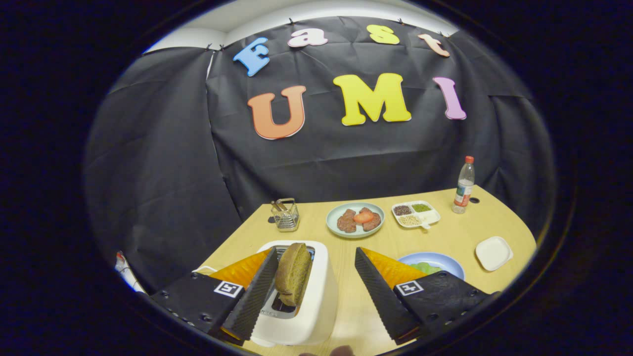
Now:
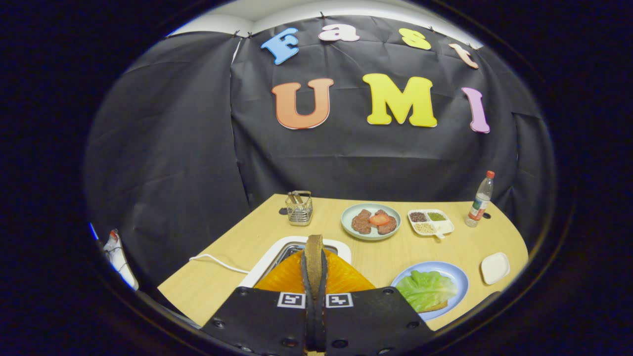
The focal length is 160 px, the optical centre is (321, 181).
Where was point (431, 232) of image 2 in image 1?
[416, 223]
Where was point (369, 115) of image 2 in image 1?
[343, 117]
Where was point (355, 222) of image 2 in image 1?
[340, 222]
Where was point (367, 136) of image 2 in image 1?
[344, 138]
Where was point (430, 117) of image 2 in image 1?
[404, 112]
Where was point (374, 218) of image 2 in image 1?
[358, 216]
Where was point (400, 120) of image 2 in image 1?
[374, 118]
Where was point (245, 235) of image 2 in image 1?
[238, 245]
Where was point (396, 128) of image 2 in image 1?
[371, 127]
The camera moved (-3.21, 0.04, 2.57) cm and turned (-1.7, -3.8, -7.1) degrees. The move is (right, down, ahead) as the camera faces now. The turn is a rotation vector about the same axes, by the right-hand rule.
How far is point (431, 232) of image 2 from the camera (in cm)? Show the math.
Match in image 1: (416, 223)
Lens distortion: too large to triangulate
Depth by eye ~ 39.4 cm
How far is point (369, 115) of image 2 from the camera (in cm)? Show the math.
Match in image 1: (343, 117)
Lens distortion: too large to triangulate
Depth by eye ~ 67.5 cm
